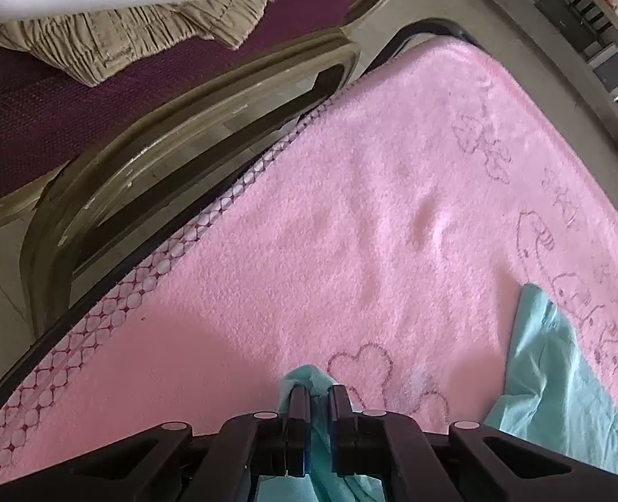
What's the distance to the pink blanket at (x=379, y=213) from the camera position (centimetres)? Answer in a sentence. It's 24.6 cm away.
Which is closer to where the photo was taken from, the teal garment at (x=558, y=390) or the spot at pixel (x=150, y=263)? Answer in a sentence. The spot at pixel (x=150, y=263) is in front.
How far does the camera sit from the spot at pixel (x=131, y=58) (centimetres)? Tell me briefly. Close to 12.6 cm.
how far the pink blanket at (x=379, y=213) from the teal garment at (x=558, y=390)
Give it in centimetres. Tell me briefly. approx 17.3 cm
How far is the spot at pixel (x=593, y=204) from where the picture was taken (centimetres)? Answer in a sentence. The depth is 42.1 cm.
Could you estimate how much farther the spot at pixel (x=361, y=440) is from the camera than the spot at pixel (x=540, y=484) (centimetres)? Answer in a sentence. The spot at pixel (x=361, y=440) sits 3.9 cm further back.
